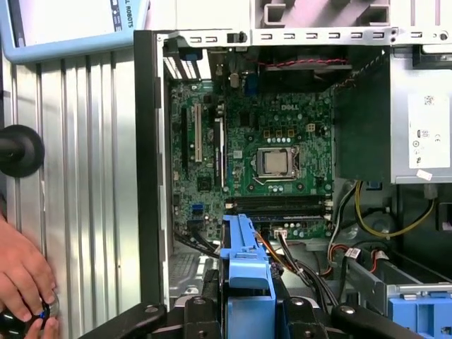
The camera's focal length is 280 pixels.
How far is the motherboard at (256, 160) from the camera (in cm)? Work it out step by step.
True size ≈ 24.5 cm
Edge pixels: (171, 160), (332, 160)
Size in pixels = 332 - 171 = 161 px
Depth = focal length · true size / size in pixels = 280 · 24.5 / 161 = 42.6 cm
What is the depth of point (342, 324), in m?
0.103
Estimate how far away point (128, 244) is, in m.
0.448
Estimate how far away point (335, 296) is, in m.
0.376
